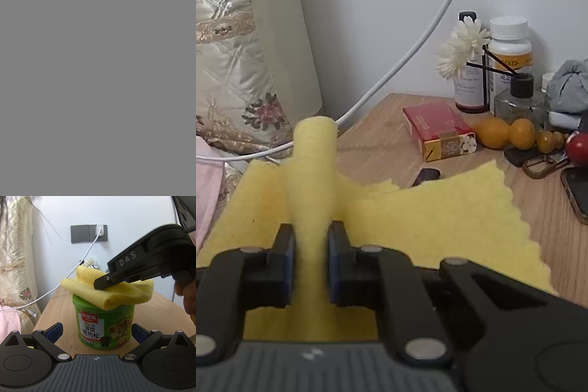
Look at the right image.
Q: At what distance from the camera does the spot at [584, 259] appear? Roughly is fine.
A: 25 centimetres.
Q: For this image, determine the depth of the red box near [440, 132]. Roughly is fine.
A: 37 centimetres.
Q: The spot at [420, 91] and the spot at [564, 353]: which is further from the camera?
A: The spot at [420, 91].
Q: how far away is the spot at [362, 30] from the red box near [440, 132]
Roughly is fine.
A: 21 centimetres.
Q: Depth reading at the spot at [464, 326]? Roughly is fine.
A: 8 centimetres.
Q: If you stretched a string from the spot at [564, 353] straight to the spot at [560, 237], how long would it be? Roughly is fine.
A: 23 centimetres.
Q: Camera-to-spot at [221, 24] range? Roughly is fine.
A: 40 centimetres.
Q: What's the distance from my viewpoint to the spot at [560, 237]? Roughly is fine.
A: 27 centimetres.
